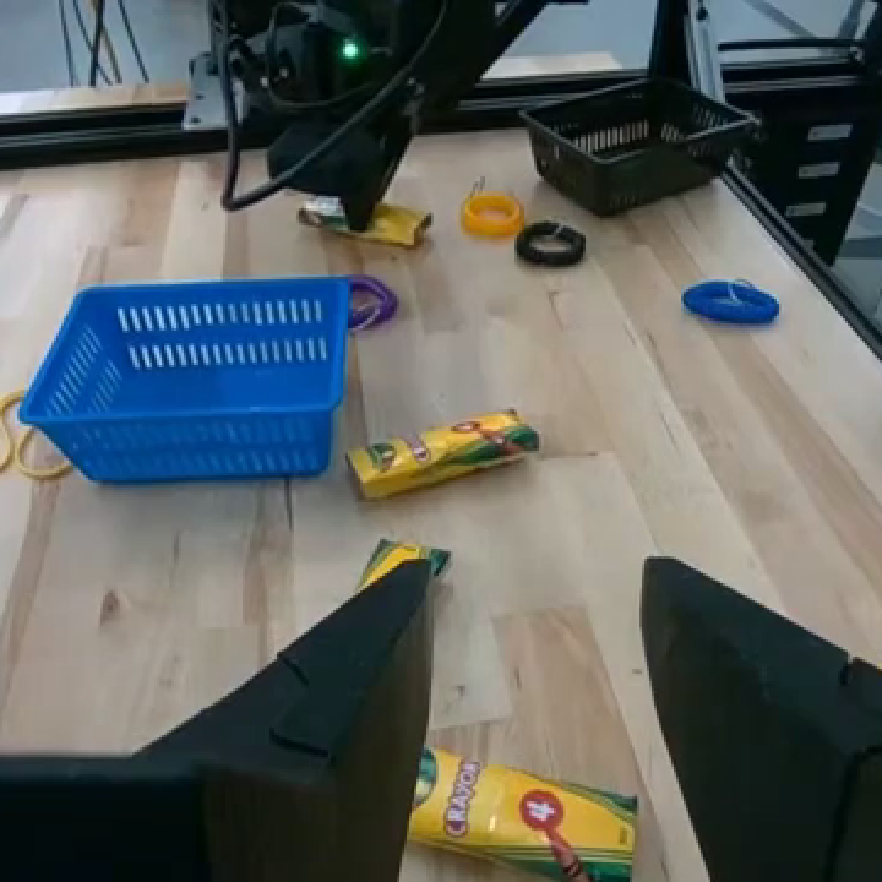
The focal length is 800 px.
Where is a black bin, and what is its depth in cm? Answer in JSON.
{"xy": [670, 143], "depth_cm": 61.0}
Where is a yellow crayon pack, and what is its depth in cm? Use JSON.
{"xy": [403, 464], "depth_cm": 39.8}
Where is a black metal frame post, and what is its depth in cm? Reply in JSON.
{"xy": [804, 94], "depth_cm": 76.0}
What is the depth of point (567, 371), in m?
0.483
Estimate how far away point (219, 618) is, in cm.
35.8
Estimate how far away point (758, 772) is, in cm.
7.4
